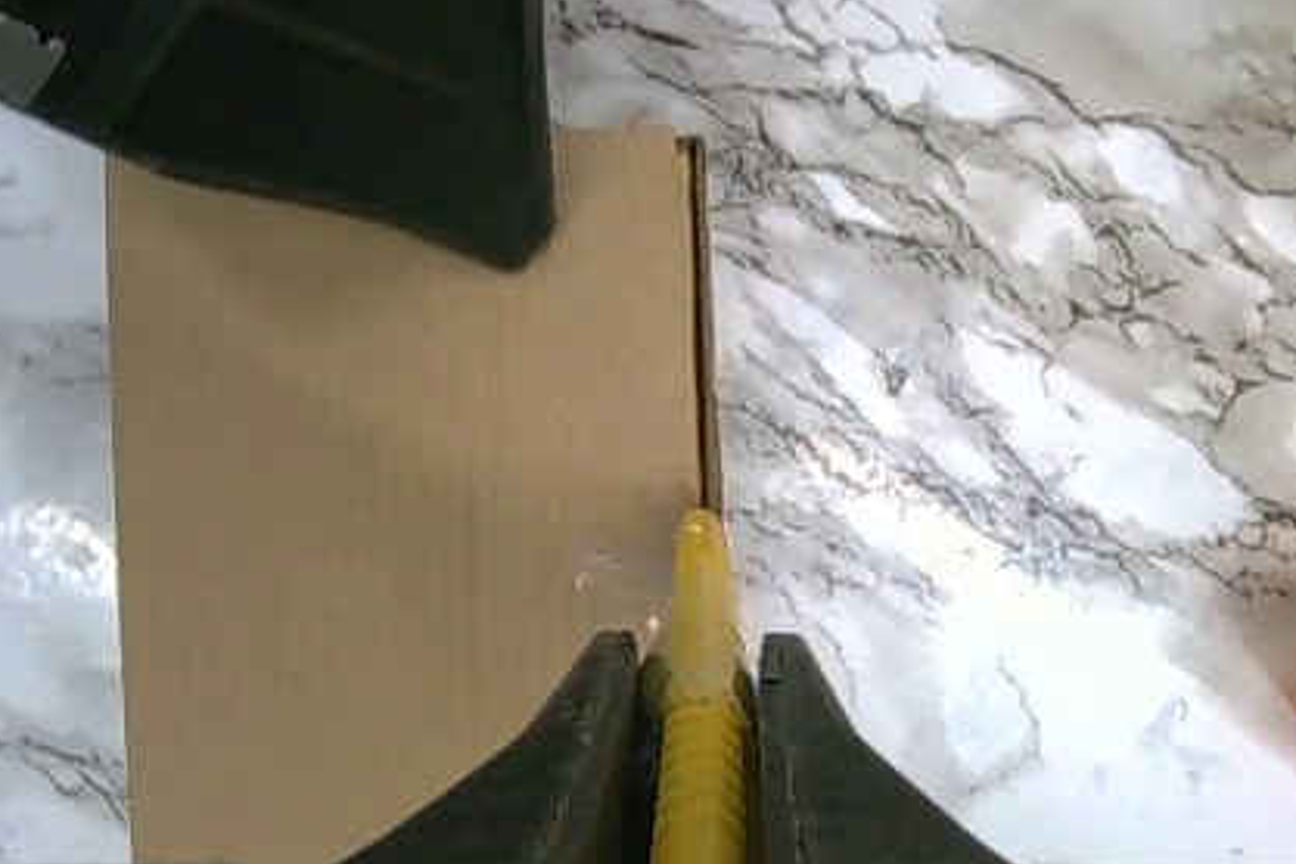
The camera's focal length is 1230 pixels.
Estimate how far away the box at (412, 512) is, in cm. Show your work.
Actual size ≈ 9.6 cm
Endpoints: (120, 528), (715, 497)
Size in pixels = √((715 − 120)² + (528 − 497)²) = 596 px
Depth = focal length × actual size ÷ size in pixels = 1230 × 9.6 ÷ 596 = 19.8 cm
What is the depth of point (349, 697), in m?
0.200
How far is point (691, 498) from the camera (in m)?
0.205
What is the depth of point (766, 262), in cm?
25.7
